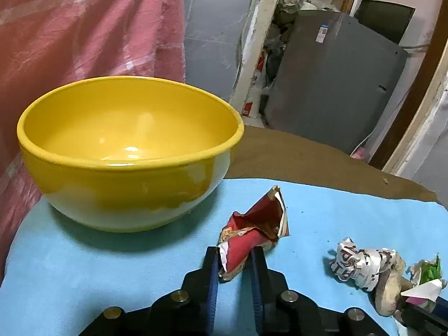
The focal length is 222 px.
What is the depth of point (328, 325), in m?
0.065
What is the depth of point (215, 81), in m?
0.528
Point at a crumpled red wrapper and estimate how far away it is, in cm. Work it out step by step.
Position in the image: (260, 224)
Endpoints: (233, 211), (260, 247)
Apparent size = √((260 - 233)² + (247 - 211)²) = 45 px
Physical size ≈ 2.8 cm
Distance from the camera = focal length · physical size / apparent size = 222 · 2.8 / 45 = 13.8 cm
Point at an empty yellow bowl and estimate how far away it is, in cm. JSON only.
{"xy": [122, 195], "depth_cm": 7.6}
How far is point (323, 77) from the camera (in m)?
0.844
